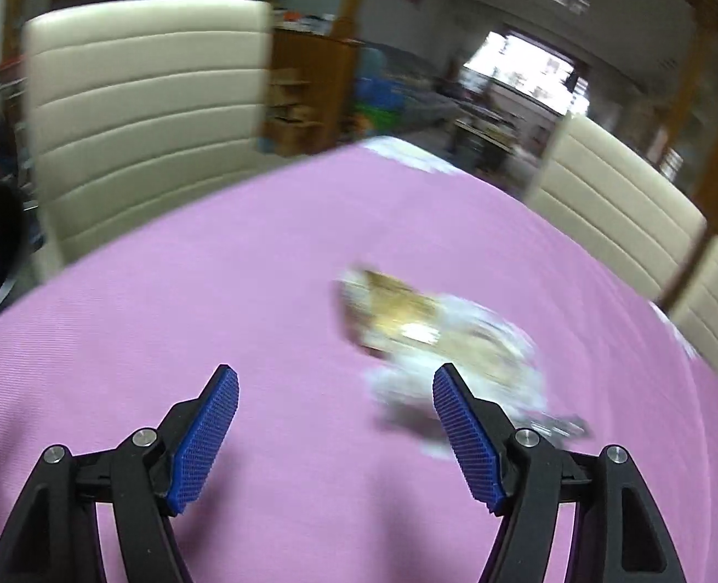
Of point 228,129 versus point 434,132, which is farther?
point 434,132

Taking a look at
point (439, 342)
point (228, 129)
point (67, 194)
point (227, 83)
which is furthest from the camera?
point (228, 129)

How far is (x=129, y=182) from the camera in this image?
0.375 meters

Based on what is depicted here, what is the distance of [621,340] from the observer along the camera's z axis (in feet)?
0.979

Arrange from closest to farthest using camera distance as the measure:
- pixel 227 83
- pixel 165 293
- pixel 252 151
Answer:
pixel 165 293 < pixel 227 83 < pixel 252 151

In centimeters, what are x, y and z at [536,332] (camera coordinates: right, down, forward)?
(15.1, 3.5, 25.9)

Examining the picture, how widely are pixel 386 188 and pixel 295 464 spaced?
0.305 m

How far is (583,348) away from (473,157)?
2923mm

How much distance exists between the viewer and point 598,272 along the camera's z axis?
0.404 metres

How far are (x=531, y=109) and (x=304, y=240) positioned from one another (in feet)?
18.294

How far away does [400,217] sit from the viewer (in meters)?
0.327

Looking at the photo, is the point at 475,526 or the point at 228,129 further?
the point at 228,129

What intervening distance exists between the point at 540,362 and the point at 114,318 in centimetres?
29.7

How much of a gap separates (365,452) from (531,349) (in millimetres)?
162

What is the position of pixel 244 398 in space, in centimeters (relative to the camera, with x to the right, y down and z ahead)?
(-5.6, 5.3, 15.5)

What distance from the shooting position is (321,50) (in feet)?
5.719

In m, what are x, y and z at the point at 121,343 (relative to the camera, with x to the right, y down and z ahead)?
(-0.130, 0.029, 0.152)

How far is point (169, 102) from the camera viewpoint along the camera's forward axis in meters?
0.359

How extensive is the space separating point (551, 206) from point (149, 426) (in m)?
0.697

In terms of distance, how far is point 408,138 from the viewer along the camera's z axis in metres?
3.041

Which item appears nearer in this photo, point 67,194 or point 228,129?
point 67,194

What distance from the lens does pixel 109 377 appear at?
136 millimetres

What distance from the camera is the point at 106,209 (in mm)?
361
